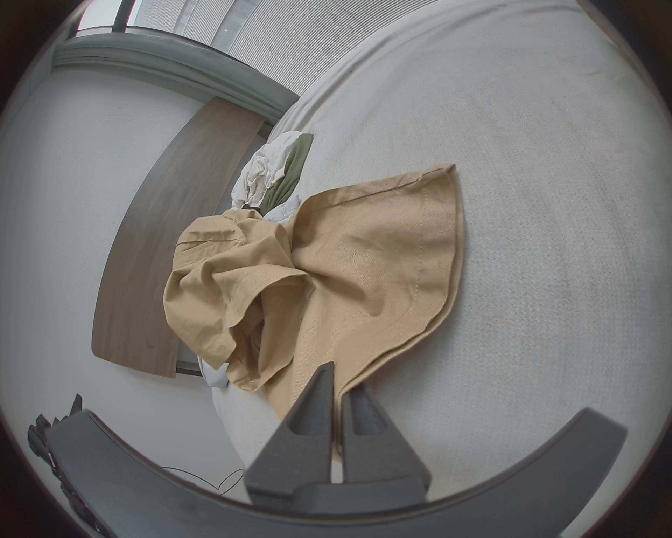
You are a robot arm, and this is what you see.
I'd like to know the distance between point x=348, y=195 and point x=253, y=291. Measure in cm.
11.1 cm

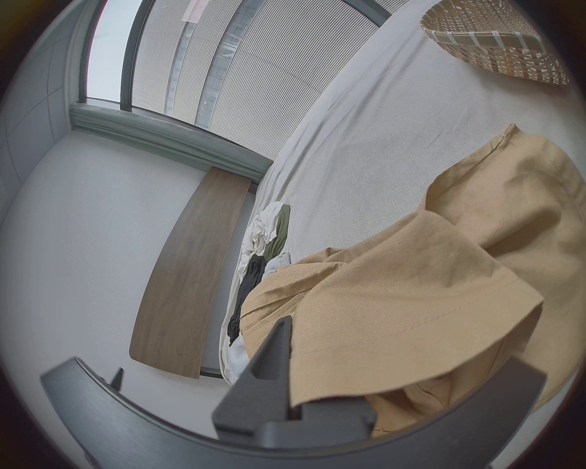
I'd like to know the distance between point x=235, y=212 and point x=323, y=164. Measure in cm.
91.7 cm

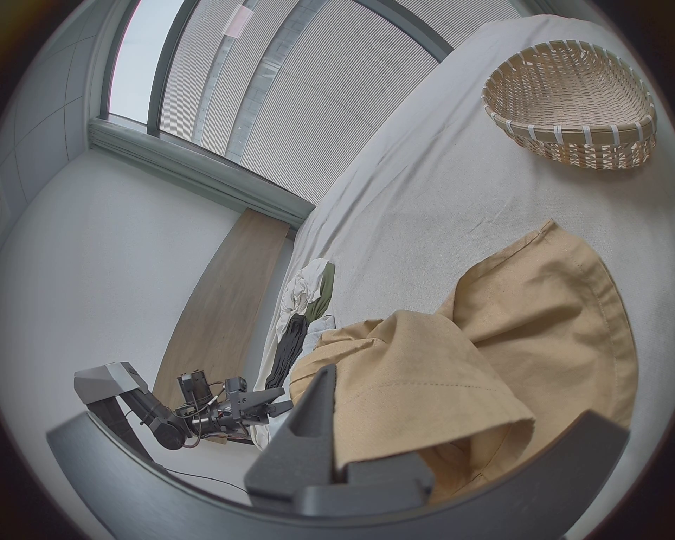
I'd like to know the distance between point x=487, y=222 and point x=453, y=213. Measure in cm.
6.6 cm

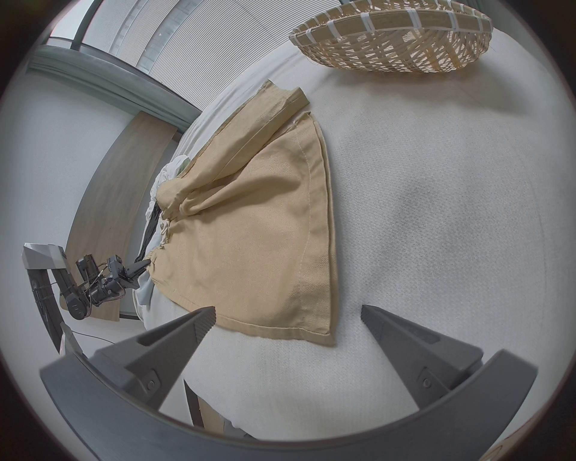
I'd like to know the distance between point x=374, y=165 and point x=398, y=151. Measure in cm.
2.1 cm

